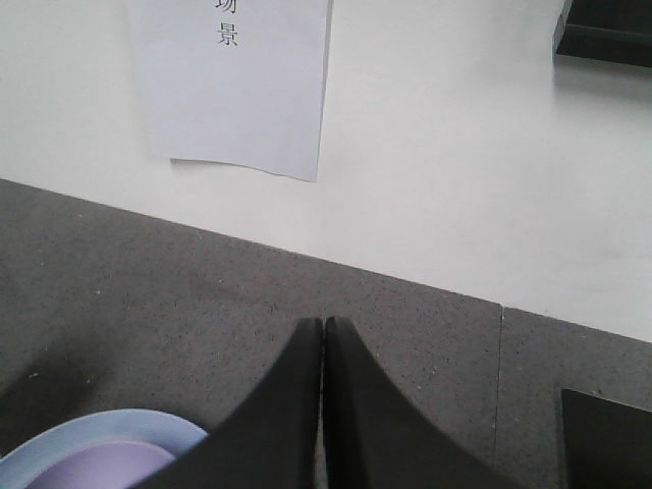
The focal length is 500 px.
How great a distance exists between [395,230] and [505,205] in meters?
0.127

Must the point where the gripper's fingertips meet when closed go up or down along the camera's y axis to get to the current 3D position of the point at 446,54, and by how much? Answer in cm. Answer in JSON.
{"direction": "up", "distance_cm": 19.1}

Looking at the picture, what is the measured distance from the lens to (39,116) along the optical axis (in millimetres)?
685

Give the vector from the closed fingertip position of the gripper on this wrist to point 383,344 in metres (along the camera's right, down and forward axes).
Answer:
(0.060, 0.096, 0.424)

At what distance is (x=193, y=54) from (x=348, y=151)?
0.642ft

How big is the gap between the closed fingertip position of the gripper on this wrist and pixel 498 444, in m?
0.403

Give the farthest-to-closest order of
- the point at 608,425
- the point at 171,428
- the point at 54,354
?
the point at 54,354
the point at 608,425
the point at 171,428

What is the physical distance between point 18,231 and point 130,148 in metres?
0.191

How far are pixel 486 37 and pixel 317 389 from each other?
441 mm

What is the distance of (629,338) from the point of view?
56.5 cm

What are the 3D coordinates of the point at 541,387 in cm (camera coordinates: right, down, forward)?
(21.2, 16.0, 50.8)

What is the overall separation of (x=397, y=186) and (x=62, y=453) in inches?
15.80

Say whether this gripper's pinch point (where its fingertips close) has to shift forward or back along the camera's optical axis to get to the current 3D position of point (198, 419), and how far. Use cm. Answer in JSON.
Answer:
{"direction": "forward", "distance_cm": 34.3}

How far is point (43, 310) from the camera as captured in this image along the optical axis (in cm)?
56.6

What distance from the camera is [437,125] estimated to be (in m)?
0.510

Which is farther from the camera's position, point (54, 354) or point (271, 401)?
point (54, 354)

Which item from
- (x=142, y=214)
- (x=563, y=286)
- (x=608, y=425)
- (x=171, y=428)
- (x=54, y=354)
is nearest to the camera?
(x=171, y=428)

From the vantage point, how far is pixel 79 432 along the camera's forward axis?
0.422m

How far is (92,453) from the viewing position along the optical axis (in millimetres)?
381

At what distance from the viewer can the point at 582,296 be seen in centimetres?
56.2

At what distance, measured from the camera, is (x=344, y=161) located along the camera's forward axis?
568 mm

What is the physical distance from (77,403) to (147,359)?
7.2 cm

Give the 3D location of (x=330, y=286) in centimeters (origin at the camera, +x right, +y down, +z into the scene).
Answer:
(0.3, 7.2, 61.6)

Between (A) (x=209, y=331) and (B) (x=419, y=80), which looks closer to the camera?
(B) (x=419, y=80)

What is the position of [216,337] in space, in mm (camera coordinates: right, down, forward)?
(-120, 118, 543)

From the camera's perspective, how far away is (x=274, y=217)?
2.127ft

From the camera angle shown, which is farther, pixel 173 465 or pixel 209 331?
pixel 209 331
